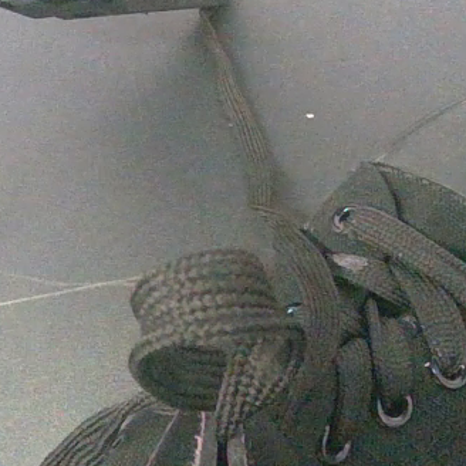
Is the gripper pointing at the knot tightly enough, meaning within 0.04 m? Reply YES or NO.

YES

